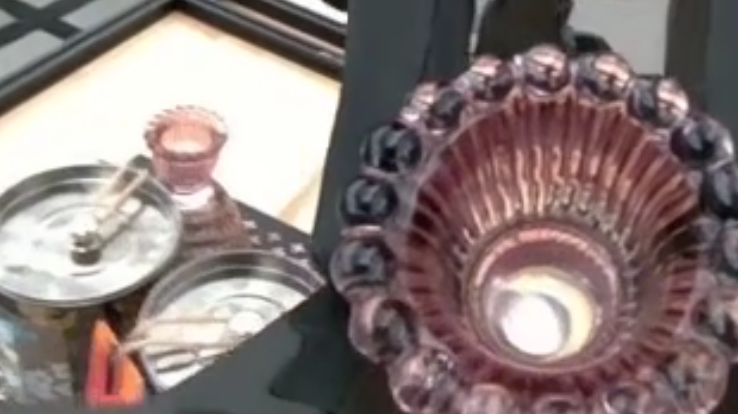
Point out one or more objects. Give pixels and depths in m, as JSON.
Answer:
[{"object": "small pink holder", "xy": [184, 155], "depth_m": 0.356}]

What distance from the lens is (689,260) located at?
7.3cm

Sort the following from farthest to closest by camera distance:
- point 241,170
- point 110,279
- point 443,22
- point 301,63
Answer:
point 301,63 > point 241,170 > point 110,279 > point 443,22

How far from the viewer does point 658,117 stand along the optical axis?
0.075 m

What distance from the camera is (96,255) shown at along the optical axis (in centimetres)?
32.5

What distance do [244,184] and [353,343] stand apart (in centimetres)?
63.2

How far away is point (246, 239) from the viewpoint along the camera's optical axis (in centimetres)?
40.2

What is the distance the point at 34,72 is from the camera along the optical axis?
74.3 centimetres

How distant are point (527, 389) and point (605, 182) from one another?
0.073 ft

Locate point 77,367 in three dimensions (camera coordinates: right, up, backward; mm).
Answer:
(-111, -61, -328)

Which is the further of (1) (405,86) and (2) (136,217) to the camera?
(2) (136,217)

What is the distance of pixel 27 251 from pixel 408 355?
284 millimetres

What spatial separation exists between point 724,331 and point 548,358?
17 millimetres

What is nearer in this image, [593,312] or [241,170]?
[593,312]

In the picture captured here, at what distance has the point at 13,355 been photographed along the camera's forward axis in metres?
0.338

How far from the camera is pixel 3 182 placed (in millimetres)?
652

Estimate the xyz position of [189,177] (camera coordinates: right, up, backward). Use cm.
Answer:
(-7.9, 1.4, -36.3)

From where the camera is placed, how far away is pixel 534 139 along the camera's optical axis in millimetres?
81
